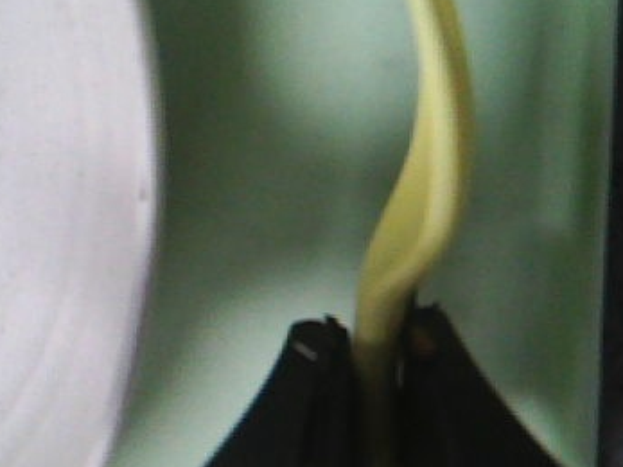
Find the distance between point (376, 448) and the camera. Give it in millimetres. 113 millimetres
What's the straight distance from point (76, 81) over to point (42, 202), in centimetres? 2.4 centimetres
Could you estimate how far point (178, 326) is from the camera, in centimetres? 15.5 centimetres
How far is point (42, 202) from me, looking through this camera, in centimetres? 15.3 centimetres
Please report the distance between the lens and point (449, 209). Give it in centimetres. 12.1 centimetres
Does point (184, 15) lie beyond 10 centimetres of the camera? yes
